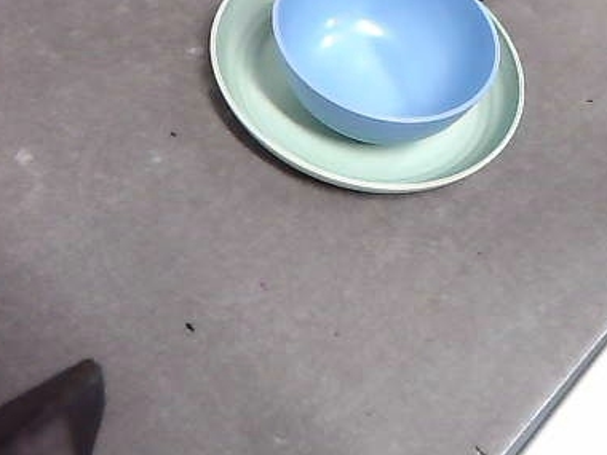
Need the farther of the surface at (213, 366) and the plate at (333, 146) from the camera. the plate at (333, 146)
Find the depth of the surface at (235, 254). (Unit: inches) around 15.7 in
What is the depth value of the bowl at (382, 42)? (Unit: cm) around 49.1 cm
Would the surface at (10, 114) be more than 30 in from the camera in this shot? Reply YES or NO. NO
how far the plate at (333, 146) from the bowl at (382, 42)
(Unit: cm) around 9.9 cm
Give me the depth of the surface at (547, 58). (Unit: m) around 0.518 m
